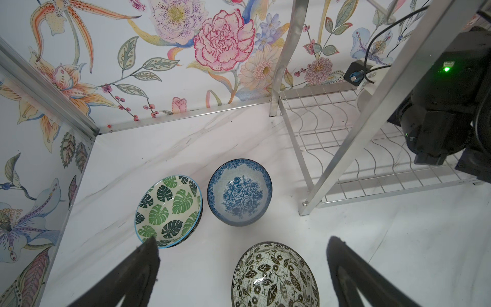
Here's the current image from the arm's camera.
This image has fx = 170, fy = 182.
> Tell me whether the black-and-white floral bowl @ (275,276) sits left of the fingers.
No.
> Tell me whether the green-leaf bowl @ (169,210) sits left of the fingers.
Yes.
> How far away from the fingertips is the blue-and-white bowl @ (239,191)?
258 millimetres.
> how far away is the green-leaf bowl @ (169,210) from the camera in this shot
344 millimetres.
> Tell me the along-axis distance from the gripper's tips to the black-and-white floral bowl @ (275,276).
98 millimetres.
